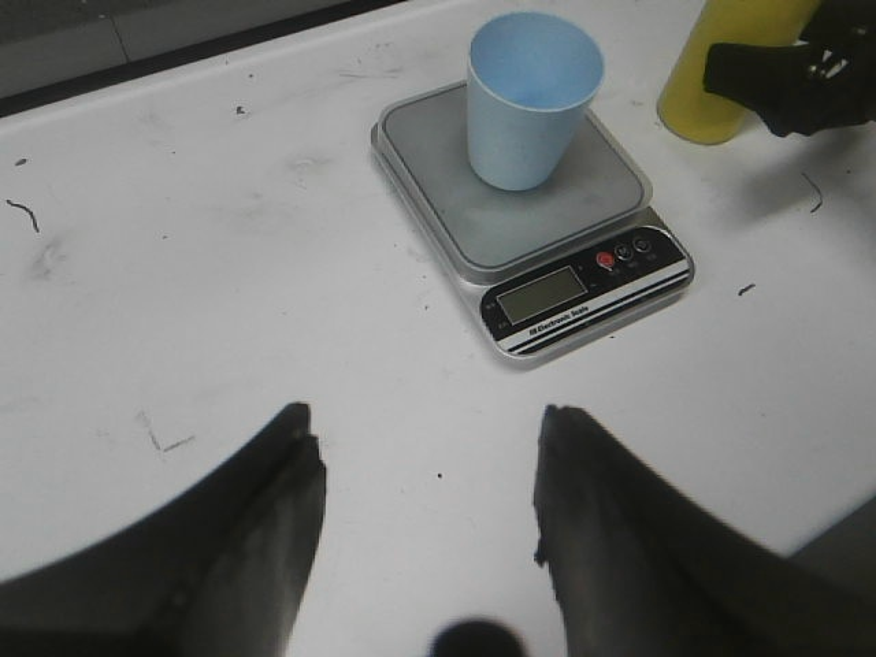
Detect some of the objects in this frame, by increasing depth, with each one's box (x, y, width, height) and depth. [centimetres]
1. light blue cup: [467, 12, 137, 178], 41.1 cm
2. silver electronic scale: [372, 83, 322, 282], 41.5 cm

